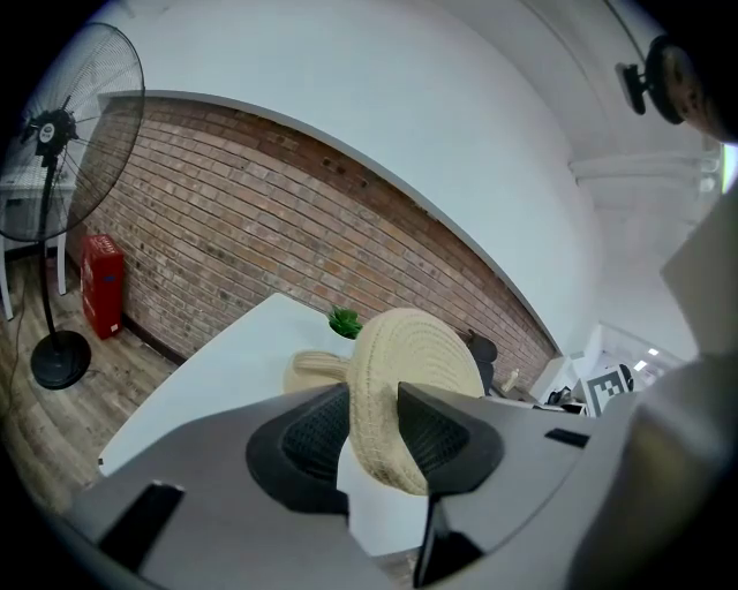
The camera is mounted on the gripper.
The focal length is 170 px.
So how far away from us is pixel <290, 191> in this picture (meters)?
About 0.662 meters from the camera.
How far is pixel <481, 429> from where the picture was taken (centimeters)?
Close to 4.7 centimeters.
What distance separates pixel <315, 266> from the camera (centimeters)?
Somewhere near 77.6 centimeters.
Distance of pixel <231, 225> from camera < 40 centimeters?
Nope
